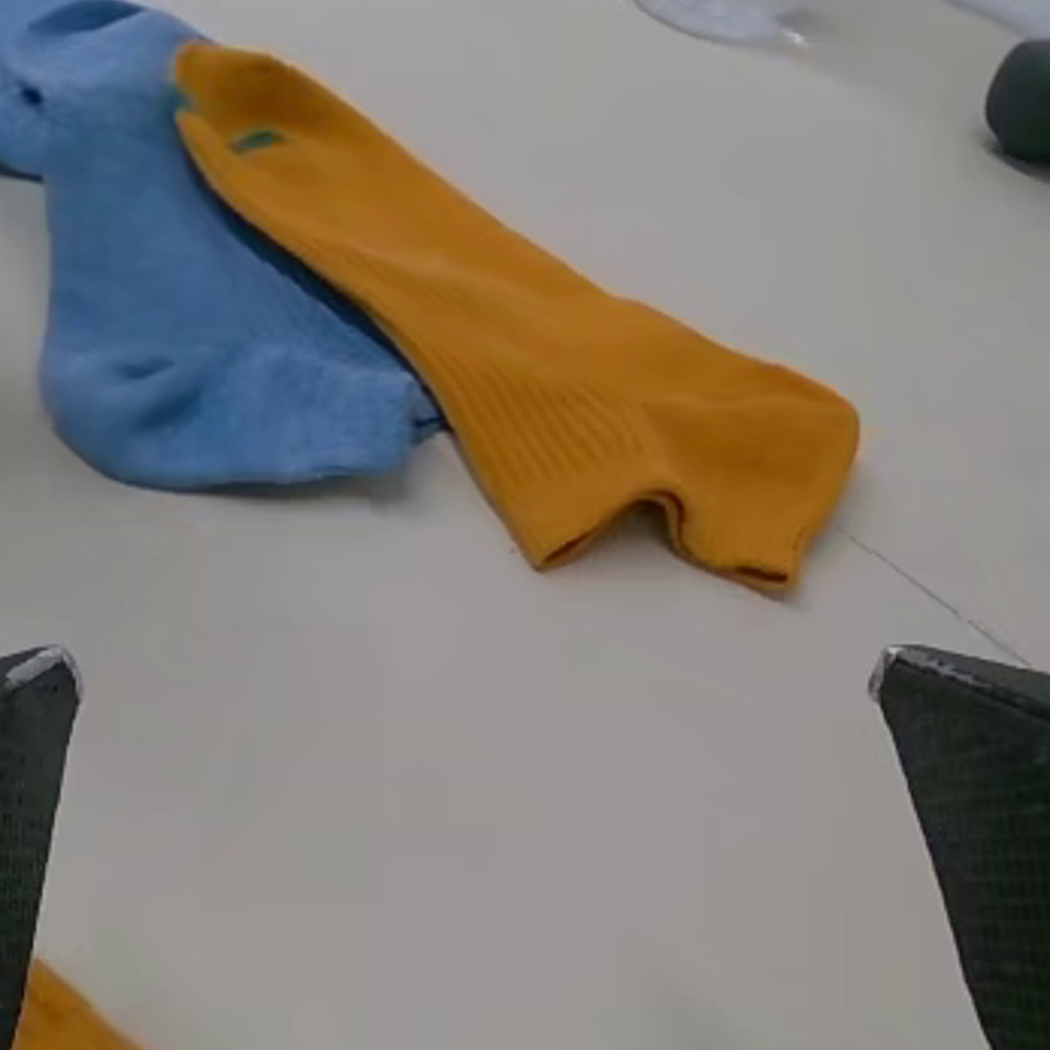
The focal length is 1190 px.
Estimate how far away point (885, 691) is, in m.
0.101
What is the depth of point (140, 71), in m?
0.317
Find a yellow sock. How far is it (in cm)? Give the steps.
Location: (591, 406)
Edges: (237, 211), (803, 549)
Apparent size = sqrt((803 - 237)^2 + (549 - 211)^2) = 659 px
True size: about 15.3 cm
Depth = focal length * true size / apparent size = 1190 * 15.3 / 659 = 27.6 cm
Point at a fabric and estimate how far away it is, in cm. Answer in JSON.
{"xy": [201, 361], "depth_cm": 25.0}
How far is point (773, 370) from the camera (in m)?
0.276
